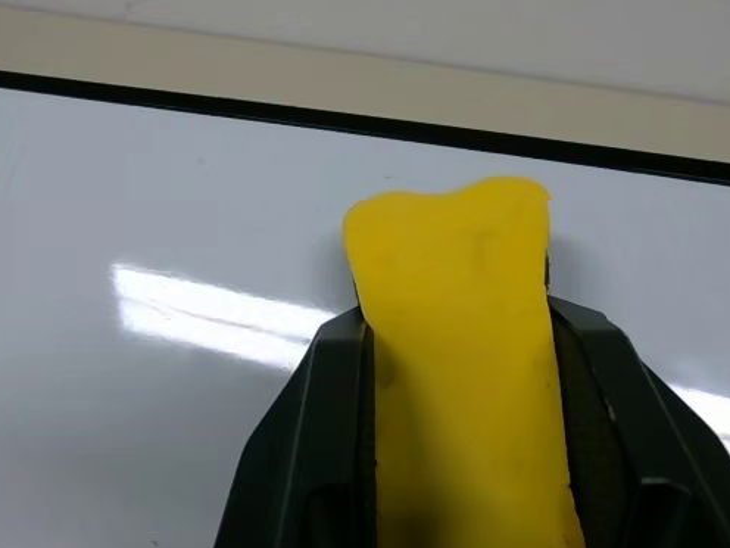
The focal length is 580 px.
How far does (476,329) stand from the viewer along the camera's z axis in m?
0.09

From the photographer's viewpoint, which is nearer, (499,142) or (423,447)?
(423,447)

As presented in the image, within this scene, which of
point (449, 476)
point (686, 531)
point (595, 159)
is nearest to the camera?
point (686, 531)

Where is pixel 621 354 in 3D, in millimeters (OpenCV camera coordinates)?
(34, 11, 75)

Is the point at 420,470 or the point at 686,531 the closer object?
the point at 686,531

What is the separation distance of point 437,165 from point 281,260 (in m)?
0.04

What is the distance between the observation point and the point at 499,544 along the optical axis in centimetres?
7.7

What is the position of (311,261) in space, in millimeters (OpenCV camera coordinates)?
(-11, -3, 119)

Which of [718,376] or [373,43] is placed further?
[373,43]

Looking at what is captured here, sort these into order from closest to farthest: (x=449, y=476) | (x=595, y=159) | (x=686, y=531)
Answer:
1. (x=686, y=531)
2. (x=449, y=476)
3. (x=595, y=159)

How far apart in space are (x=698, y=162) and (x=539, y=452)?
7.4cm

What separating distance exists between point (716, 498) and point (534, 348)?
0.03m

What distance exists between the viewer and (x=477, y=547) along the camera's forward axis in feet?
0.26

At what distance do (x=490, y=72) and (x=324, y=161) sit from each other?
0.153 ft

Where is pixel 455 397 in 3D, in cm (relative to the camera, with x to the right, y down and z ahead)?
(1.3, 1.8, 8.5)

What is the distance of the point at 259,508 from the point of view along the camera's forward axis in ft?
0.20

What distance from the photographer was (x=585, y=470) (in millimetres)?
74

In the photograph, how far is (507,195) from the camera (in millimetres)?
99

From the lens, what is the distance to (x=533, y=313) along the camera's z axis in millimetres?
89

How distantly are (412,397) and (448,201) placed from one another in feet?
0.11

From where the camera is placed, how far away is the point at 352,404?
0.228 feet

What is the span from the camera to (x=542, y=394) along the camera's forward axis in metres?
0.08

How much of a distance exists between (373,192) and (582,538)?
0.08 metres
